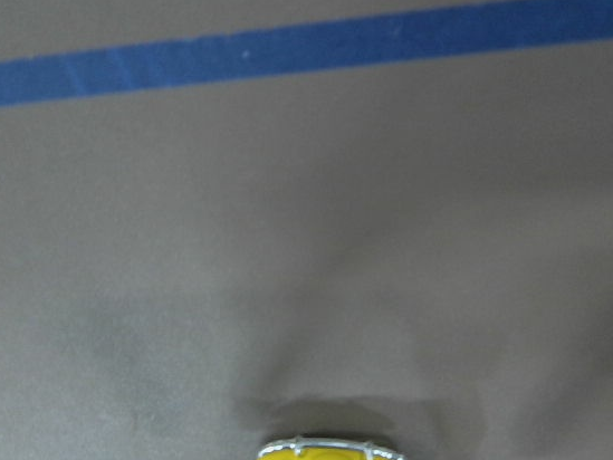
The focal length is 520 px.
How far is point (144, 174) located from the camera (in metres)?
0.129

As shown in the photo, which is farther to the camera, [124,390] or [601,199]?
[124,390]

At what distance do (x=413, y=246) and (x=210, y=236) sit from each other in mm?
52

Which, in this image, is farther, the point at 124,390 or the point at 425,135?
the point at 124,390

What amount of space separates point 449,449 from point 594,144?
9.6 cm

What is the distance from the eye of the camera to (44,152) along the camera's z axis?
128mm

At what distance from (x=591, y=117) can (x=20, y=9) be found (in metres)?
0.131

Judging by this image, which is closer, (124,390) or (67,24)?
(67,24)

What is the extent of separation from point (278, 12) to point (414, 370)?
0.100 meters

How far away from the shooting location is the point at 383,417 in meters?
0.152

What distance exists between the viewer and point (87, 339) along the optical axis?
149 millimetres

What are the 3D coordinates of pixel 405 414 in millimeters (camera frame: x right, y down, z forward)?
(29, 54, 151)

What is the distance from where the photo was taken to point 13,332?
149 mm

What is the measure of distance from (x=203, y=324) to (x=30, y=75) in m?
0.076

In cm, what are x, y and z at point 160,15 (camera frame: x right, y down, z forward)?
(-3.2, -4.7, 11.5)

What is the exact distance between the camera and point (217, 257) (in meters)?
0.136

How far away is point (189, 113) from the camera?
4.81 inches

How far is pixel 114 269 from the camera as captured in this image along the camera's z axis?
0.139 meters

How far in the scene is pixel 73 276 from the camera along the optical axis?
0.463ft

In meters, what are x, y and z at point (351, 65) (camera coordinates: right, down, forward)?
(0.010, -0.037, 0.116)
